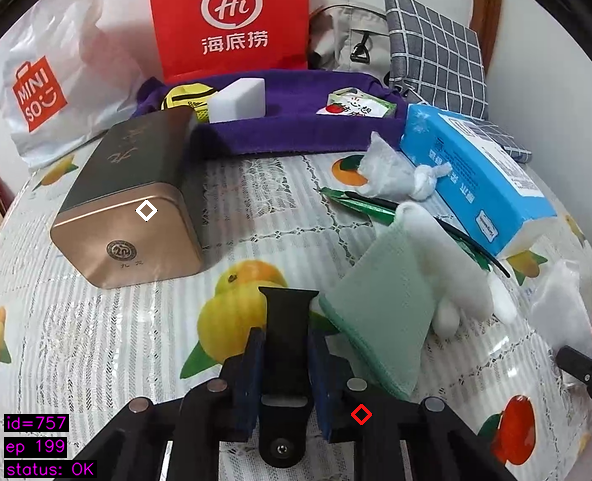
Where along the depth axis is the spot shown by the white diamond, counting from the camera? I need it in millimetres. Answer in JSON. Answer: {"answer_mm": 102}
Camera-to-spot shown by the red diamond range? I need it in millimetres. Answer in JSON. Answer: {"answer_mm": 62}
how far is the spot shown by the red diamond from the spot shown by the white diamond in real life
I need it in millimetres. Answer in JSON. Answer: {"answer_mm": 116}
